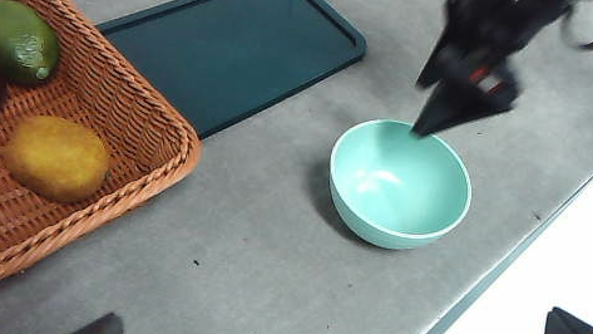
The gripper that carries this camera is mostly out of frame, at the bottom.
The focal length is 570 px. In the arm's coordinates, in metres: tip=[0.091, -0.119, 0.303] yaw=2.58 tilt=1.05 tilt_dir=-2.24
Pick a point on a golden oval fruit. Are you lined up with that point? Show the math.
Golden oval fruit: at (55, 156)
Going straight down, the gripper lands: below the image
Offset right in the image: about -0.162 m
Offset up in the image: about 0.217 m
Image right, in the arm's axes = (cos(yaw), sin(yaw)) = (cos(2.58), sin(2.58)) = (-0.846, 0.533)
Image up, in the arm's axes = (-sin(yaw), cos(yaw)) = (-0.533, -0.846)
Move = offset right * image right + offset up * image up = -0.162 * (-0.846, 0.533) + 0.217 * (-0.533, -0.846) = (0.021, -0.270) m
New position = tip + move = (0.091, -0.119) + (0.021, -0.270) = (0.112, -0.389) m
Distance to move = sqrt(0.021^2 + (-0.270)^2) = 0.271 m
Lined up (within 0.02 m)? 0.271 >= 0.02, so no
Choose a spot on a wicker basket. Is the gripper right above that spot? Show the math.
Wicker basket: at (139, 101)
Going straight down, the gripper lands: below the image
Offset right in the image: about -0.117 m
Offset up in the image: about 0.278 m
Image right, in the arm's axes = (cos(yaw), sin(yaw)) = (cos(2.58), sin(2.58)) = (-0.846, 0.533)
Image up, in the arm's axes = (-sin(yaw), cos(yaw)) = (-0.533, -0.846)
Move = offset right * image right + offset up * image up = -0.117 * (-0.846, 0.533) + 0.278 * (-0.533, -0.846) = (-0.049, -0.298) m
New position = tip + move = (0.091, -0.119) + (-0.049, -0.298) = (0.042, -0.417) m
Distance to move = sqrt((-0.049)^2 + (-0.298)^2) = 0.302 m
Lined up (within 0.02 m)? 0.302 >= 0.02, so no
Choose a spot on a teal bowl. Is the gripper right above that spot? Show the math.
Teal bowl: at (400, 181)
Going straight down, the gripper lands: below the image
Offset right in the image: about 0.110 m
Offset up in the image: about 0.285 m
Image right, in the arm's axes = (cos(yaw), sin(yaw)) = (cos(2.58), sin(2.58)) = (-0.846, 0.533)
Image up, in the arm's axes = (-sin(yaw), cos(yaw)) = (-0.533, -0.846)
Move = offset right * image right + offset up * image up = 0.110 * (-0.846, 0.533) + 0.285 * (-0.533, -0.846) = (-0.245, -0.182) m
New position = tip + move = (0.091, -0.119) + (-0.245, -0.182) = (-0.154, -0.301) m
Distance to move = sqrt((-0.245)^2 + (-0.182)^2) = 0.305 m
Lined up (within 0.02 m)? 0.305 >= 0.02, so no
